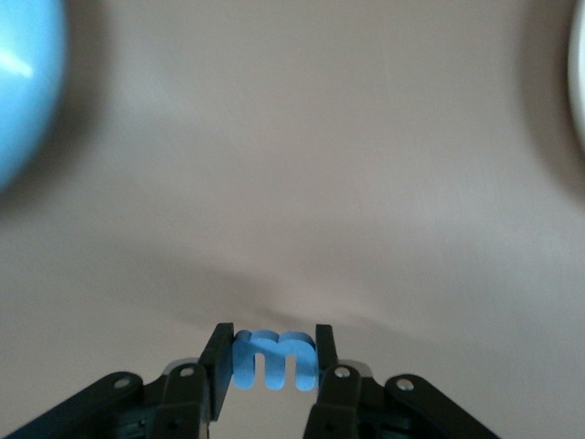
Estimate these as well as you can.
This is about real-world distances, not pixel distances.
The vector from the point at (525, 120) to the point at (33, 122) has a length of 0.25 m.
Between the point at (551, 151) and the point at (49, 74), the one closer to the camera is the point at (49, 74).
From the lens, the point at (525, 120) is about 0.19 m away.
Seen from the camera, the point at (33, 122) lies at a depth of 0.17 m.
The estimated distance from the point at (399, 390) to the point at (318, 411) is 0.03 m.
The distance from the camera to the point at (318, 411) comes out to 0.09 m.
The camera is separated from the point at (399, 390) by 0.11 m.
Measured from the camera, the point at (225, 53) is 0.18 m away.
